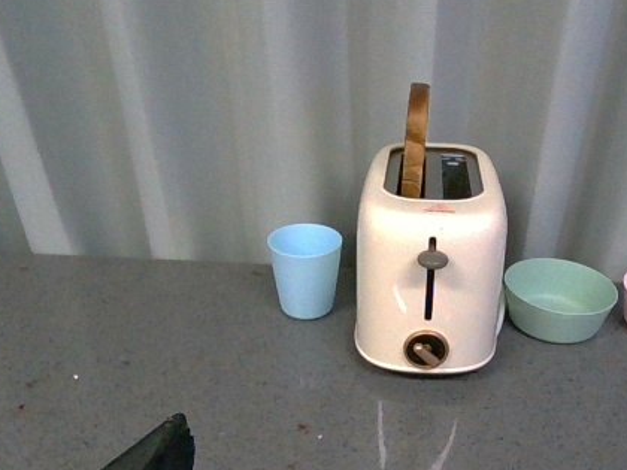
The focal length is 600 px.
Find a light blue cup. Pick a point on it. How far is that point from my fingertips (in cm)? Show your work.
Where the fingertips would meet: at (435, 437), depth ~ 10.2 cm
Light blue cup: at (305, 272), depth ~ 60.6 cm
Ahead = object depth - fingertip depth = 60.6 - 10.2 = 50.4 cm
Right of the fingertips ~ -8.8 cm
Down from the fingertips ~ -6.2 cm
Total distance = sqrt(ahead**2 + right**2 + down**2) = sqrt(50.4**2 + (-8.8)**2 + (-6.2)**2) = 51.5 cm
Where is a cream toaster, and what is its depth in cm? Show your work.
Location: (432, 243)
Opposite edges: (357, 255), (504, 260)
Apparent size = sqrt((504 - 357)**2 + (260 - 255)**2) = 147 px
Physical size ~ 12.3 cm
Distance from the camera = focal length * physical size / apparent size = 600 * 12.3 / 147 = 50.2 cm
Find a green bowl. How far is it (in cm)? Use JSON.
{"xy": [560, 299], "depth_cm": 69.2}
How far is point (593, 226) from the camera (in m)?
0.715
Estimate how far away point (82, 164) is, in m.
0.719
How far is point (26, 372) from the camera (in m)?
0.554
